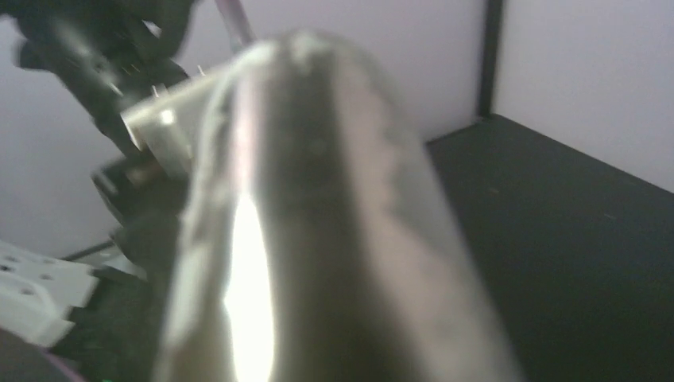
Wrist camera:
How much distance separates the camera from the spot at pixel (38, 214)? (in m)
~0.575 m
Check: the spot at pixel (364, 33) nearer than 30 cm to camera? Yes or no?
No
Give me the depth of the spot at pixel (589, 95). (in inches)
~23.0 in
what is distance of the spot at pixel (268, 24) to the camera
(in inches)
~21.9 in
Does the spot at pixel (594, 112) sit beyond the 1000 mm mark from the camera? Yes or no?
No
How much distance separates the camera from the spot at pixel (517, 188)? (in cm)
~57.1 cm
